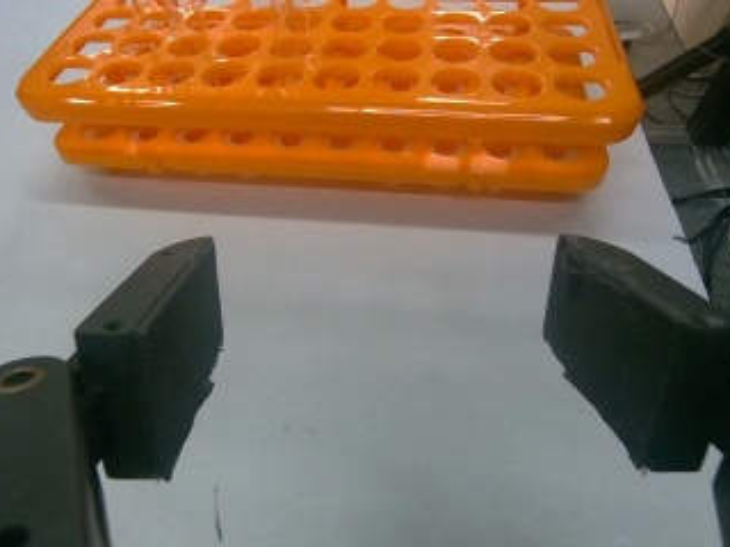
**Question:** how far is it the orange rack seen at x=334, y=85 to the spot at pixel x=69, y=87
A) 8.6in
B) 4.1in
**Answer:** B

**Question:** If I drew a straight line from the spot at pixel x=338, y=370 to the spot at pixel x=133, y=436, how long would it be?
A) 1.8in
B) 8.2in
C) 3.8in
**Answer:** C

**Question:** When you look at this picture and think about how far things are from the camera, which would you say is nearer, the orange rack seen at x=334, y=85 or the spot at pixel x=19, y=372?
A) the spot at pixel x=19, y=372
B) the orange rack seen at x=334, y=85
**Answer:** A

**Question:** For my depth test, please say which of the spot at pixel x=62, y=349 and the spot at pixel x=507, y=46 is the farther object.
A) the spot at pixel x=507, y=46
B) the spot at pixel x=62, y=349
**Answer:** A

